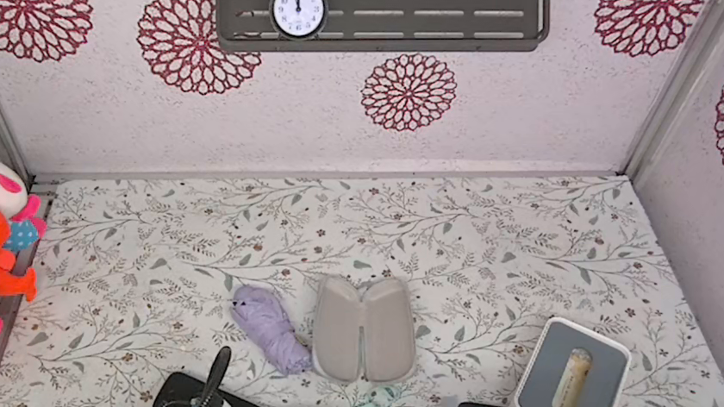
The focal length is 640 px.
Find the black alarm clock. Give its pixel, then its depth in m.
(298, 9), 0.921 m
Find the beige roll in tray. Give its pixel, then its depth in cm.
(575, 376), 94.7 cm
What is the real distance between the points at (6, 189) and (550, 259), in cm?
89.7
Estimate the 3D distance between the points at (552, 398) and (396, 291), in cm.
27.8
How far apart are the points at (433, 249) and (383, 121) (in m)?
0.260
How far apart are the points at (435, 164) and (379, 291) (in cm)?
35.3
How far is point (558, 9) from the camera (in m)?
1.025
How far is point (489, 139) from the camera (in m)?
1.229
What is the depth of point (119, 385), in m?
0.966
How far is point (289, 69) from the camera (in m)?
1.113
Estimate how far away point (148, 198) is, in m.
1.213
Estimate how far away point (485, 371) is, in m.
0.984
